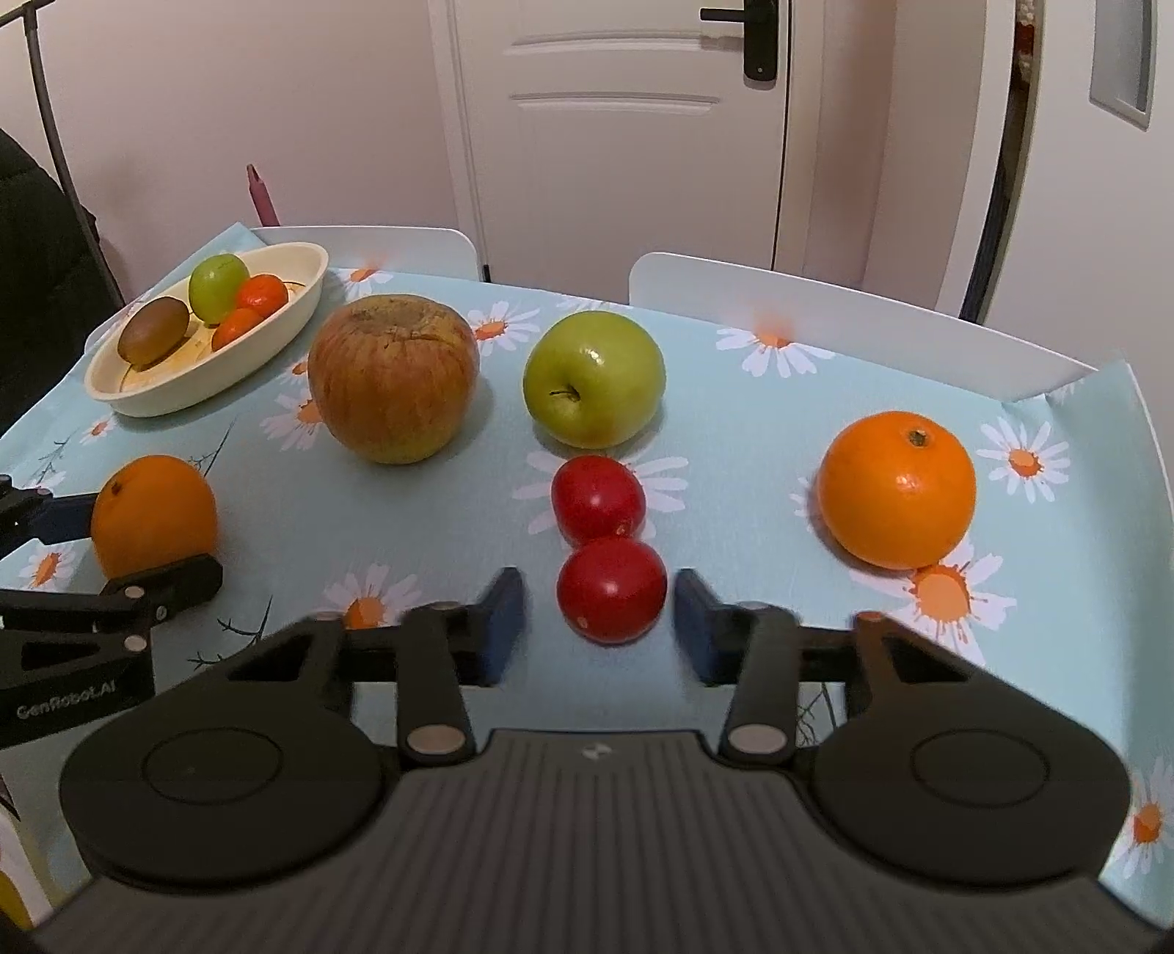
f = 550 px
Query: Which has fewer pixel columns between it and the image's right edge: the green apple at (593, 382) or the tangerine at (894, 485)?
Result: the tangerine
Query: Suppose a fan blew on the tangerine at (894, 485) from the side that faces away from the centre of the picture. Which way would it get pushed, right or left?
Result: left
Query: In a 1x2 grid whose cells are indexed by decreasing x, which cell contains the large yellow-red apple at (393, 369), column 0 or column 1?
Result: column 1
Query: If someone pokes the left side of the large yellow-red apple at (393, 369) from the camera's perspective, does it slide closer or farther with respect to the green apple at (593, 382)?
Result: closer
